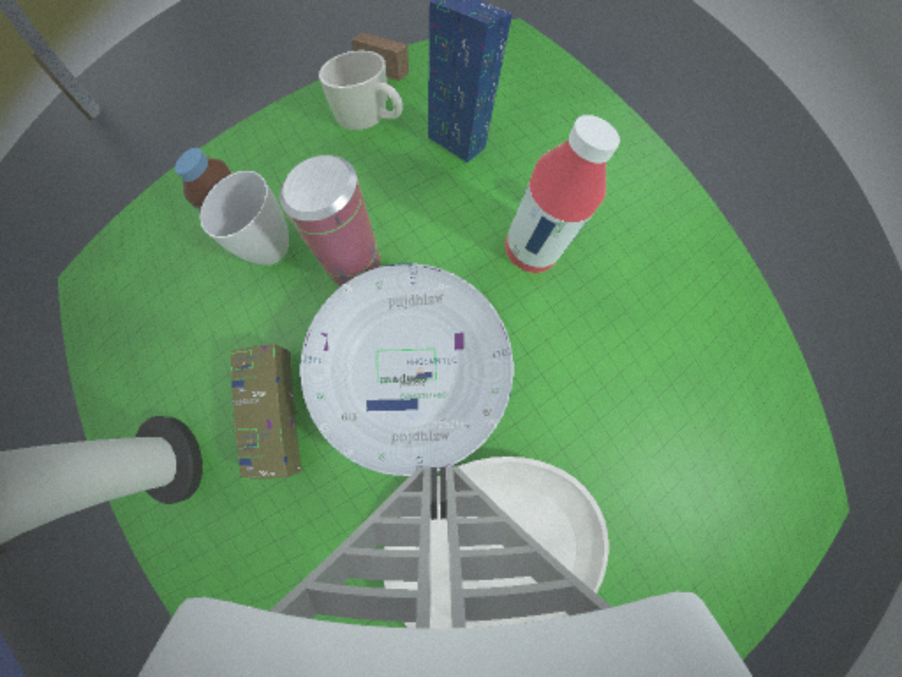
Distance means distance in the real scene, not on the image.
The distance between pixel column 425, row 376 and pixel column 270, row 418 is 137 mm.
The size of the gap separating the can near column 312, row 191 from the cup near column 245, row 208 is 36 mm.
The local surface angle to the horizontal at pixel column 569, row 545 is 3°.
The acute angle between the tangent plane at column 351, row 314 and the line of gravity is 46°.
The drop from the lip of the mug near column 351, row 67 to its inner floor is 69 mm.
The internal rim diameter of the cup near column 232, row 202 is 64 mm.
